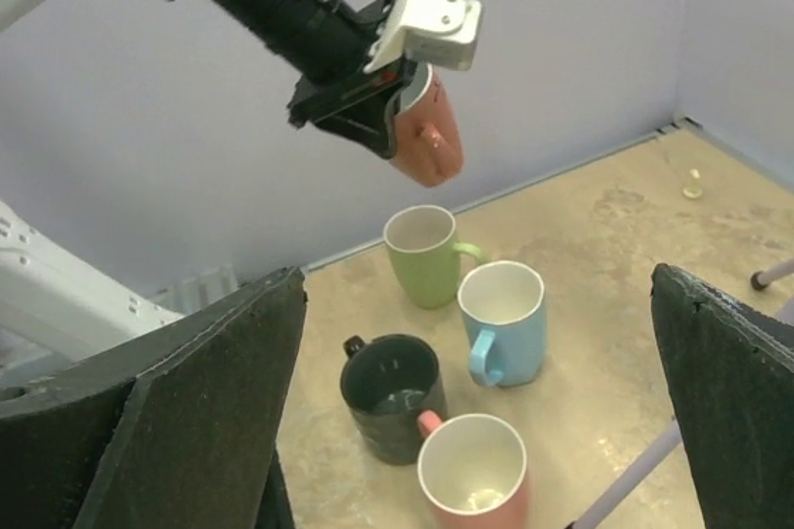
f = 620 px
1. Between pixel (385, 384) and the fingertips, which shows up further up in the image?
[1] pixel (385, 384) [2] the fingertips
2
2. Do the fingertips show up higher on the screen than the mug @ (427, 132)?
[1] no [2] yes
1
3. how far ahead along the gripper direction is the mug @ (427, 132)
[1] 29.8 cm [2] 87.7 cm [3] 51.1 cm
1
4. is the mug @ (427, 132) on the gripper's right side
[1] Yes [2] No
2
